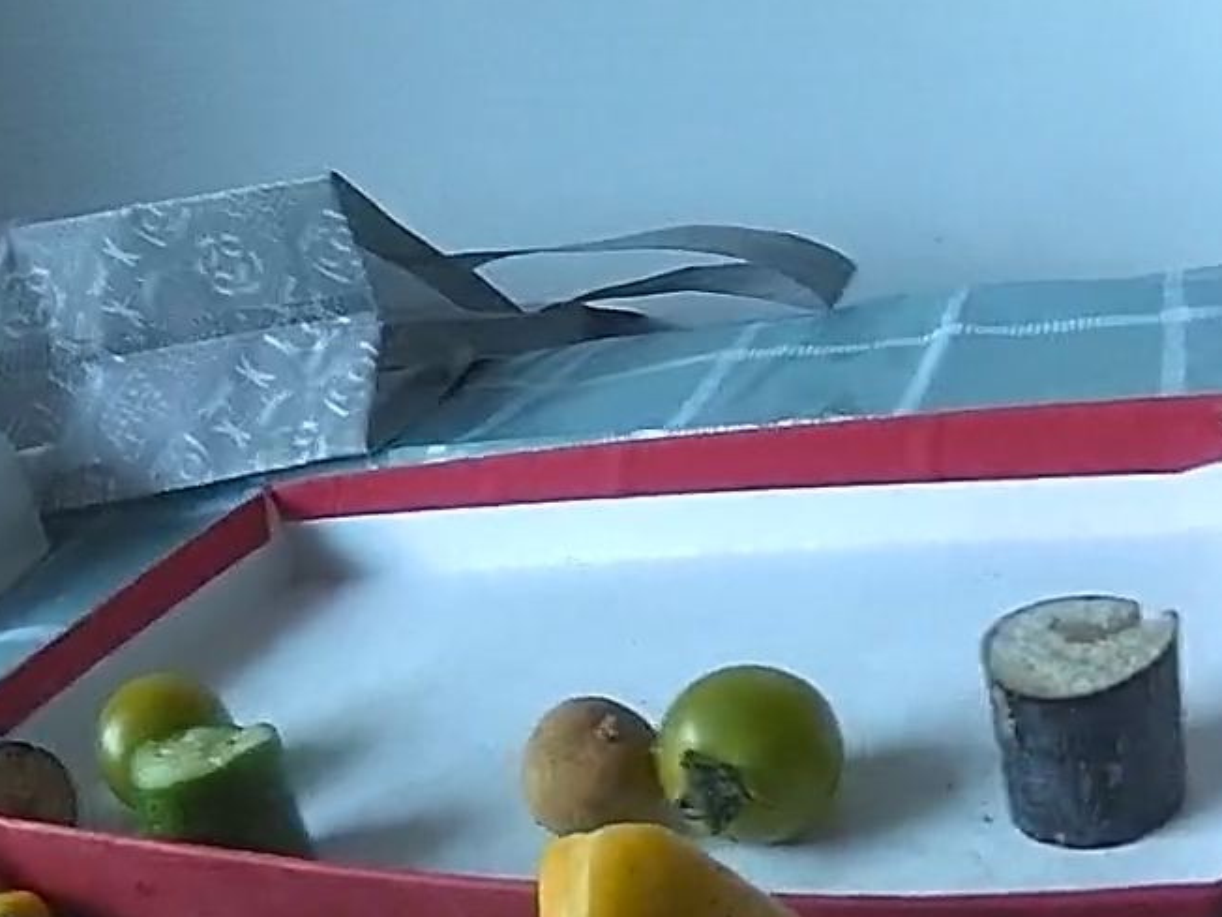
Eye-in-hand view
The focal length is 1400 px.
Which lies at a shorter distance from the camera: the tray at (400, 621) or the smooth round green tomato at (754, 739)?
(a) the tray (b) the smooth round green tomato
(b) the smooth round green tomato
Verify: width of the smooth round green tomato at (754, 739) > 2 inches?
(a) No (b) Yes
(a) No
